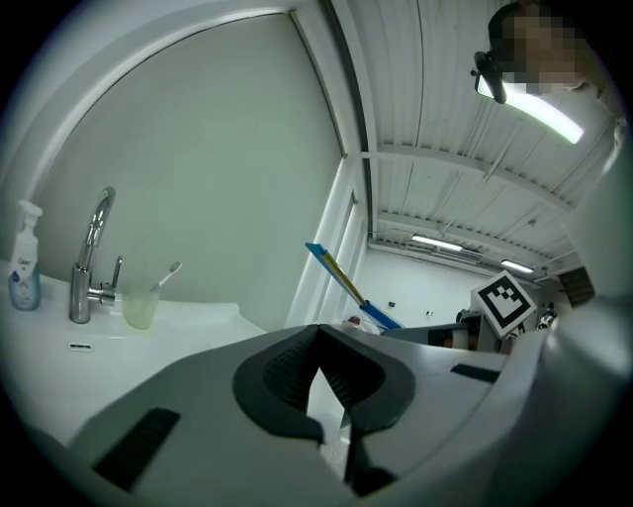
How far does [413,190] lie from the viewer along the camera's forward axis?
6.754 feet

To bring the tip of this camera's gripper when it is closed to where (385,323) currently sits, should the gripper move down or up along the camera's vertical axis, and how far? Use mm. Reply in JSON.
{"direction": "down", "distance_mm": 39}

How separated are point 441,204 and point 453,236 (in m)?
0.805

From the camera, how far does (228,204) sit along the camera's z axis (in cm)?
57.9

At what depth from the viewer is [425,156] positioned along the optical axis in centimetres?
130.6

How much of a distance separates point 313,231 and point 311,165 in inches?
21.91

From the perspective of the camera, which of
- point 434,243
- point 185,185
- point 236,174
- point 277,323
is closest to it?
point 185,185

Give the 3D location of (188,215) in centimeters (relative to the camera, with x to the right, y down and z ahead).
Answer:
(-45.8, -14.0, 43.4)

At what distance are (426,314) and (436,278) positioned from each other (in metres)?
0.978

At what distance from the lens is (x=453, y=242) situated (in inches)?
106.04

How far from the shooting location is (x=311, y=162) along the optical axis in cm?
106.4

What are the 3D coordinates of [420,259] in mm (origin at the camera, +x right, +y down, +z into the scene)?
(2836, 152, 3580)

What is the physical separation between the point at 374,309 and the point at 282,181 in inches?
34.80

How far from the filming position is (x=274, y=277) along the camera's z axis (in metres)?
0.992

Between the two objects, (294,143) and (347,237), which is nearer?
(294,143)

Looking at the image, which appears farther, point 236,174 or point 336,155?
point 336,155

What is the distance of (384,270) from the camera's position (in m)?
3.818

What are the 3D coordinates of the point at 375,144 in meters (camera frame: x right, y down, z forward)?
(0.676, -1.261, 1.420)

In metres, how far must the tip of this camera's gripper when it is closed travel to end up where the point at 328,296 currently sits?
2.118

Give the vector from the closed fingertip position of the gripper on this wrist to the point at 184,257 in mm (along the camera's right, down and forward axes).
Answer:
(-496, -40, 341)

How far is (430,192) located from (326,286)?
2.213m

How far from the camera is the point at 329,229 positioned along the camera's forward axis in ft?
4.574

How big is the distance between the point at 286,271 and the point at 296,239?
259 millimetres

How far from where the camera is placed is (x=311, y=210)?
4.035 feet

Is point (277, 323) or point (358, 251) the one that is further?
point (358, 251)

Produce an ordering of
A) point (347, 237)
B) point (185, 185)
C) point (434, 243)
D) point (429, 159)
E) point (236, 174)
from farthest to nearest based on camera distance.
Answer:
point (434, 243) > point (347, 237) > point (429, 159) > point (236, 174) > point (185, 185)

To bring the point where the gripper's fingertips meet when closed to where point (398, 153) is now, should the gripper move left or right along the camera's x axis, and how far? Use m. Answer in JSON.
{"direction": "right", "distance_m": 0.952}
